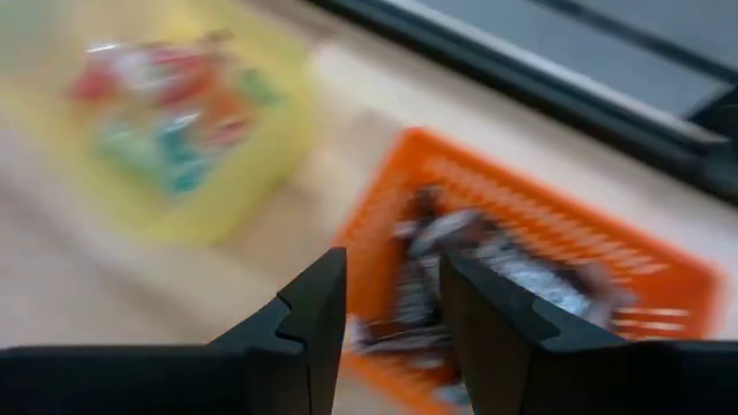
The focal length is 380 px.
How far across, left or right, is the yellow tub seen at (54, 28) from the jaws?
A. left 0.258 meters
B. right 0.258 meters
A
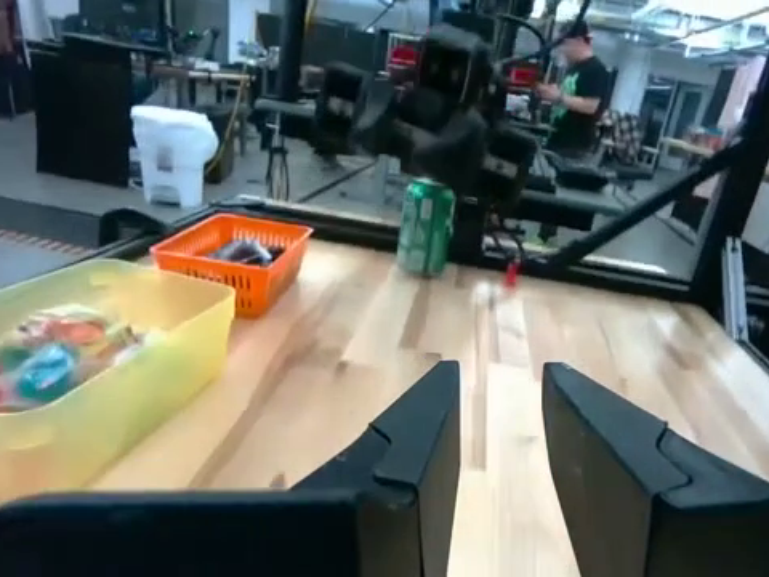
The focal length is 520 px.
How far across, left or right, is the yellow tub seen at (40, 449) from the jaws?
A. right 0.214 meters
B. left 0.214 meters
B
